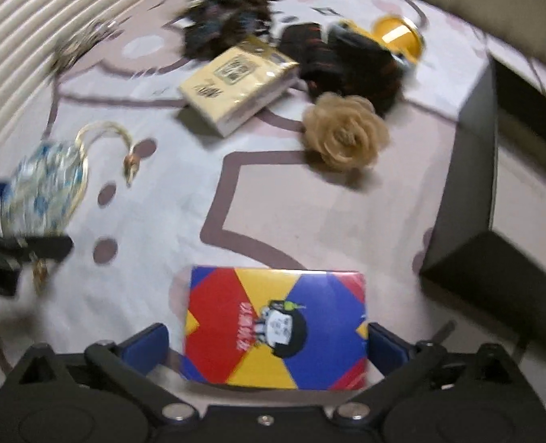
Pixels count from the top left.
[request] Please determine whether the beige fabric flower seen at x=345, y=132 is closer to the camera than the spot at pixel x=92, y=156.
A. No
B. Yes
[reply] B.
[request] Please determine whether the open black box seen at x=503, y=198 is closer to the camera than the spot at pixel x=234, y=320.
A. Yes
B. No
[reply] B.
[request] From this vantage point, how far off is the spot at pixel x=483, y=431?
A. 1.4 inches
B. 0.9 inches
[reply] A.
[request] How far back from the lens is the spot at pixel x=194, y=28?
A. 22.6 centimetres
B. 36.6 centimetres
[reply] A.
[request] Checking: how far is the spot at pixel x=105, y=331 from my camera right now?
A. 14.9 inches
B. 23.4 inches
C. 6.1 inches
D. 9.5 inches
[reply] C.
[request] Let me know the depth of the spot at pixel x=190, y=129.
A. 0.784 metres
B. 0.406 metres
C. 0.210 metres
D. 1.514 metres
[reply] C.
